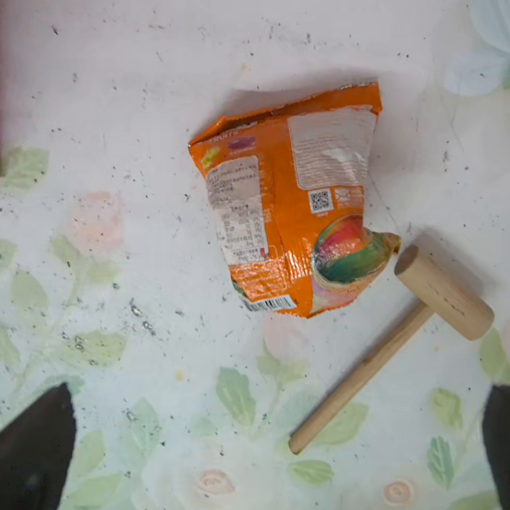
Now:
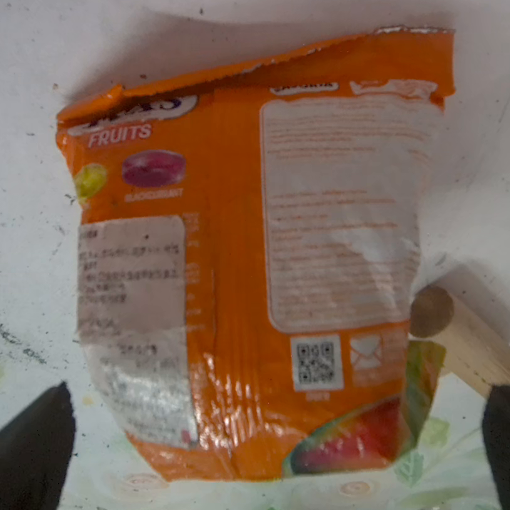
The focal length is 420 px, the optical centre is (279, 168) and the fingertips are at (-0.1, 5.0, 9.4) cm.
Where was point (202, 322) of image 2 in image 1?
[267, 192]
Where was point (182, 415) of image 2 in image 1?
[260, 237]
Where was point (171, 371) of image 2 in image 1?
[254, 215]
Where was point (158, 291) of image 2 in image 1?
[247, 183]
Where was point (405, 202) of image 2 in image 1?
[355, 141]
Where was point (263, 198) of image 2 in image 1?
[291, 144]
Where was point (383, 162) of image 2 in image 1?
[345, 127]
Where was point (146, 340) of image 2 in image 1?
[243, 203]
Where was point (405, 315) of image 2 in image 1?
[360, 183]
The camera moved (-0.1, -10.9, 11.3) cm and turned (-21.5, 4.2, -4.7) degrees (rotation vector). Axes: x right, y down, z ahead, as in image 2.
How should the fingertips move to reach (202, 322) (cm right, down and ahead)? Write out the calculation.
Match in image 1: (267, 192)
Lens distortion: small
With the camera's turn undone = (267, 192) rotated by (21.5, -4.2, 4.7) degrees = (239, 27)
Shift in y = 27 - 322 = -295 px
Pixels from centre = 27 - 168 = -141 px
Depth = (focal length · move down - pixels from centre · move ahead) / shift = (420 · (-10.9) - (-141) · 11.3) / (-295) = (-4578 - (-1593.3)) / (-295) = -2984.7 / (-295) = 10.1 cm
Right of the camera ≈ -1.8 cm
Down from the camera ≈ 3.4 cm
From the fingertips = (right, down, depth) - fingertips = (-1.8, 3.4, 10.1) - (-0.1, 5.0, 9.4) = (-1.7, -1.6, 0.7) cm
Between the fingers? maybe
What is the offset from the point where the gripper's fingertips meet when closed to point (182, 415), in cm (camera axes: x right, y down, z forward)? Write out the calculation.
Match in image 1: (260, 237)
Lens distortion: small
With the camera's turn undone = (260, 237) rotated by (21.5, -4.2, 4.7) degrees = (229, 74)
Shift in y = 74 - 415 = -341 px
Pixels from centre = 74 - 168 = -94 px
Depth = (focal length · move down - pixels from centre · move ahead) / shift = (420 · (-10.9) - (-94) · 11.3) / (-341) = (-4578 - (-1062.2)) / (-341) = -3515.8 / (-341) = 10.3 cm
Right of the camera ≈ -2.4 cm
Down from the camera ≈ 5.6 cm
From the fingertips = (right, down, depth) - fingertips = (-2.4, 5.6, 10.3) - (-0.1, 5.0, 9.4) = (-2.3, 0.6, 0.9) cm
Between the fingers? maybe
